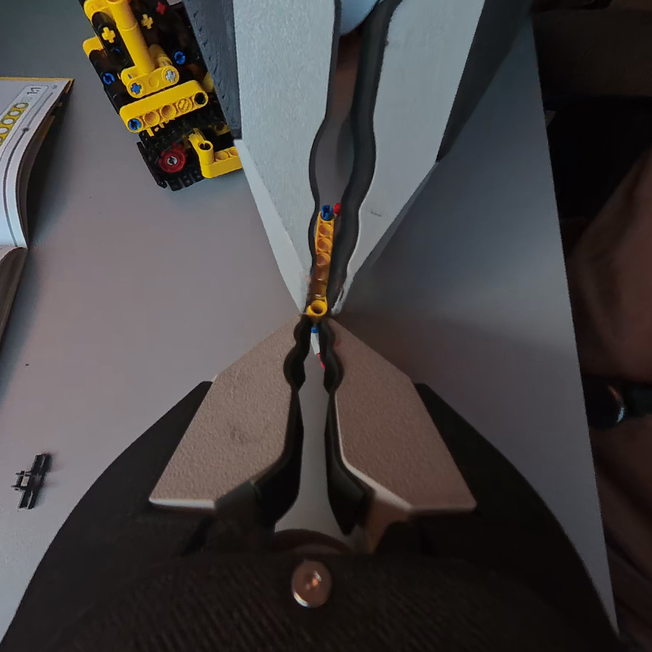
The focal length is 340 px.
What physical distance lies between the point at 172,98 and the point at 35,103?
105mm

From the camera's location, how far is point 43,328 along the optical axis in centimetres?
15.8

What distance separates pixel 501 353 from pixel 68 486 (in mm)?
203

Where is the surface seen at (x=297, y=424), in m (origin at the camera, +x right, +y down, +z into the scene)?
(-0.007, 0.025, 0.083)

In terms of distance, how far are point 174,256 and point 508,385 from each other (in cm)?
17.7

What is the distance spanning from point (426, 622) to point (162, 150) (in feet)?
0.655

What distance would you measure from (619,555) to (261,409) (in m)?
0.261

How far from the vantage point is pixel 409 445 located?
75 mm

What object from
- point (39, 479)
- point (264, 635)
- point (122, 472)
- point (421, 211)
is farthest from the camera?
point (421, 211)

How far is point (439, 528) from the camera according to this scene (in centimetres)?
5.9

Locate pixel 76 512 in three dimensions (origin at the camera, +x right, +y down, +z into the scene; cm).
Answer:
(-4.6, 3.5, 5.9)

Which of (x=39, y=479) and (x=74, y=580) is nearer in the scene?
(x=74, y=580)

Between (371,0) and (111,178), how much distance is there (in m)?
0.157

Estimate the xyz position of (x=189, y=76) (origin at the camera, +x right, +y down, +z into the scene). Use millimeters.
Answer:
(-64, -116, 165)

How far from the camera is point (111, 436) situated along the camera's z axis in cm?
14.3

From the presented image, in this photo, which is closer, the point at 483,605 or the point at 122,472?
the point at 483,605

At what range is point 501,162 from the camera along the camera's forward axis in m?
0.206

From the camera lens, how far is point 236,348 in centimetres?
16.0

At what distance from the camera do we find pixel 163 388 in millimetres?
151

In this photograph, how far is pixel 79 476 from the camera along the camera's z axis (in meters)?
0.136

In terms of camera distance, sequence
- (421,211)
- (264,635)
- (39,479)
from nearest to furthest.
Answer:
(264,635) → (39,479) → (421,211)

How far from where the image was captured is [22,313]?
159mm
